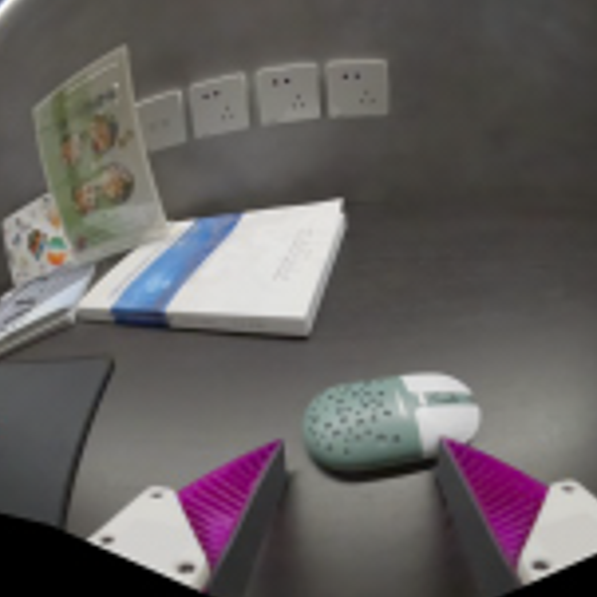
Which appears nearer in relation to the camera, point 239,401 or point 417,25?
point 239,401

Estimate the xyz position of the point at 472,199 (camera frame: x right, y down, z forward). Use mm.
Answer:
(288, -173, 518)

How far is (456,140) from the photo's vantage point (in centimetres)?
46.5

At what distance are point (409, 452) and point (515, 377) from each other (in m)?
0.115

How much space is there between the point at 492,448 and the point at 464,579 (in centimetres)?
8.9

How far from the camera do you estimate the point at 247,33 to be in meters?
0.388

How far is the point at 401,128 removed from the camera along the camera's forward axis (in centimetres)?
46.3

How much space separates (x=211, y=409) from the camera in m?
0.243

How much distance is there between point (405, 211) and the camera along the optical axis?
498 millimetres

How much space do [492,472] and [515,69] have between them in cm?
58.6

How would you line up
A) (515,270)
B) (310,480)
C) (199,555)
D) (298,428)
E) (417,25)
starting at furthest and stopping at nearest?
(417,25) > (515,270) > (298,428) > (310,480) > (199,555)

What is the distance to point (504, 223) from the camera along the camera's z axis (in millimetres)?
439

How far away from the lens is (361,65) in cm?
40.9

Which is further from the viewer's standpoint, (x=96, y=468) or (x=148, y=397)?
(x=148, y=397)

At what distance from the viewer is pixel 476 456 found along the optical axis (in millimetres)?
125

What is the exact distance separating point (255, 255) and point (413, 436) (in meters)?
0.267

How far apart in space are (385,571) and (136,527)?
12.7cm

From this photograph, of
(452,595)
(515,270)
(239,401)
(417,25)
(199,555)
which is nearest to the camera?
(199,555)

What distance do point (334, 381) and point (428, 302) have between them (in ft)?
0.423

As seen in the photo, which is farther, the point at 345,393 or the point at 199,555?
the point at 345,393

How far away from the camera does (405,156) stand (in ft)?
1.601

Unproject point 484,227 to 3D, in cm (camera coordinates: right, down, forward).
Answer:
(25.9, -10.5, 43.3)

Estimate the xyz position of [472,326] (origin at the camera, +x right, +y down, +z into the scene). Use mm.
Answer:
(149, 23, 273)
